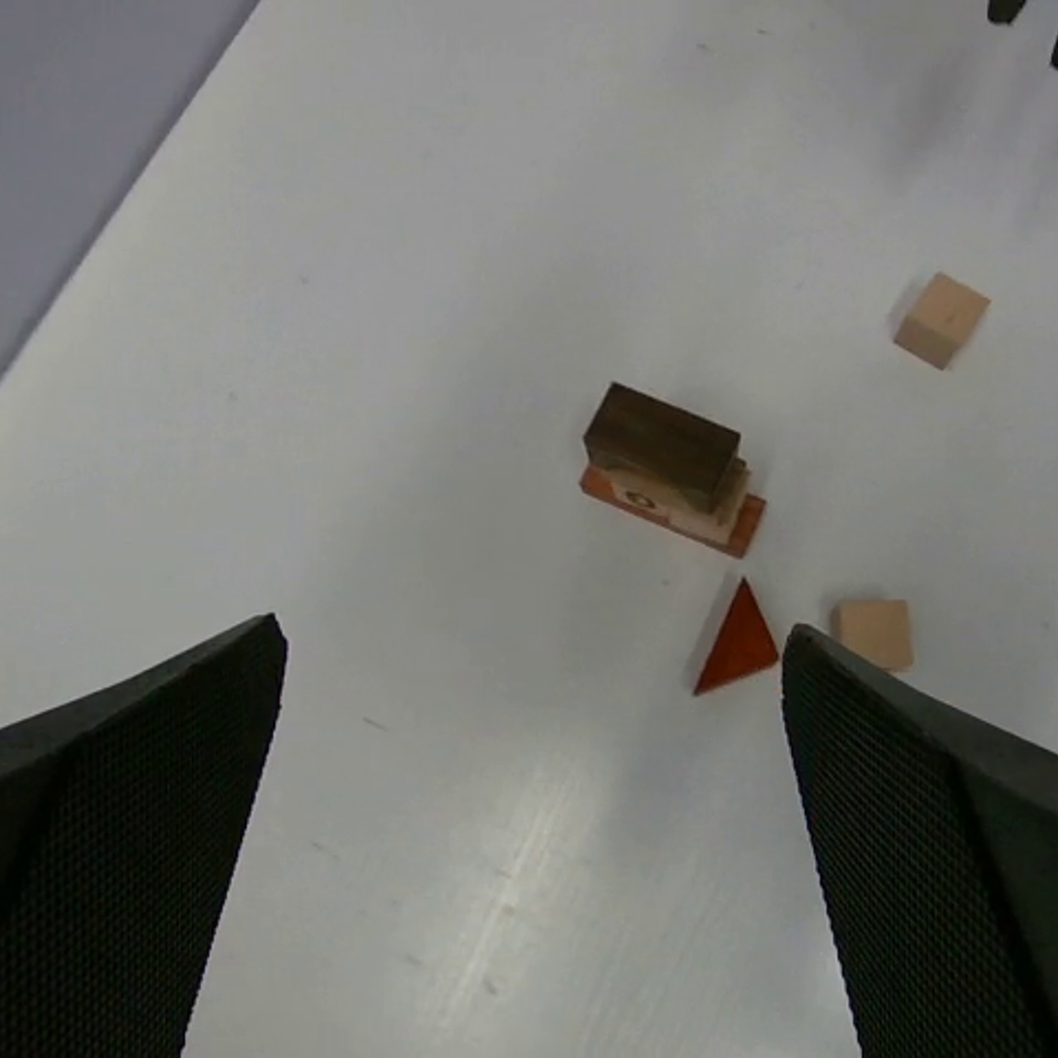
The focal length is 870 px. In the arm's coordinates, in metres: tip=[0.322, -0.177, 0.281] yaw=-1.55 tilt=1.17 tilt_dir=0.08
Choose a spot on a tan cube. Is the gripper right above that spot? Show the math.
Tan cube: at (948, 309)
Spot straight below the gripper: (629, 736)
Error right in the image ~ 0.160 m
Error up in the image ~ 0.201 m
Image right, in the arm's axes = (cos(yaw), sin(yaw)) = (cos(-1.55), sin(-1.55)) = (0.021, -1.000)
Image up, in the arm's axes = (-sin(yaw), cos(yaw)) = (1.000, 0.021)
Move = error right * image right + error up * image up = 0.160 * (0.021, -1.000) + 0.201 * (1.000, 0.021) = (0.204, -0.156) m
New position = tip + move = (0.322, -0.177) + (0.204, -0.156) = (0.526, -0.333) m
Length of the move = sqrt(0.204**2 + (-0.156)**2) = 0.257 m
Lined up (within 0.02 m)? 0.257 >= 0.02, so no
